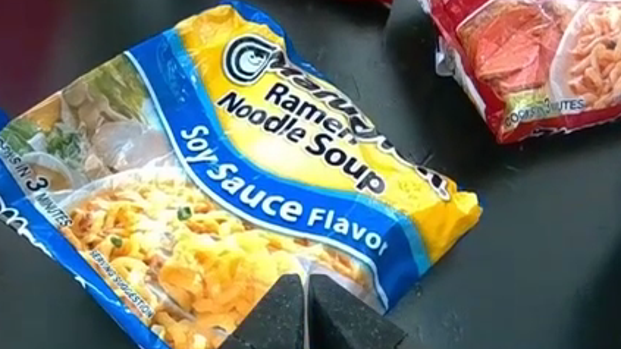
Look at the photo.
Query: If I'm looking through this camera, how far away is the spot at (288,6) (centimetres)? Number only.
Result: 24.5
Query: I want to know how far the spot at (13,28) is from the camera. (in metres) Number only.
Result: 0.226
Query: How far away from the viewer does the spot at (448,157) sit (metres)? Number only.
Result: 0.197
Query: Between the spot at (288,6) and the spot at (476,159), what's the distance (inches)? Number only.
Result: 4.7
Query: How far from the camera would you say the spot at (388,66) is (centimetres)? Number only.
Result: 22.4
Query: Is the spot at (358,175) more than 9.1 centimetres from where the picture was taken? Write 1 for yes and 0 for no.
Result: 1
